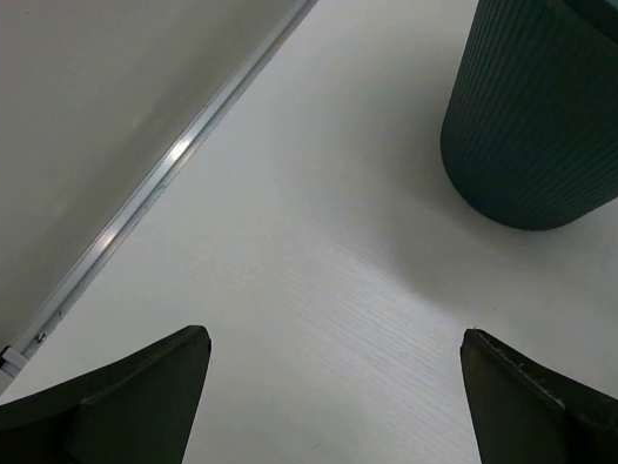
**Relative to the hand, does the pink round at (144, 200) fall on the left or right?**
I'd need a view that shows the pink round, and this one doesn't.

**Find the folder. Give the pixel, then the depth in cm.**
I can't tell, because I don't see any folder.

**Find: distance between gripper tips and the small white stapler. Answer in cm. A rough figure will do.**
I can't find the small white stapler in this picture.

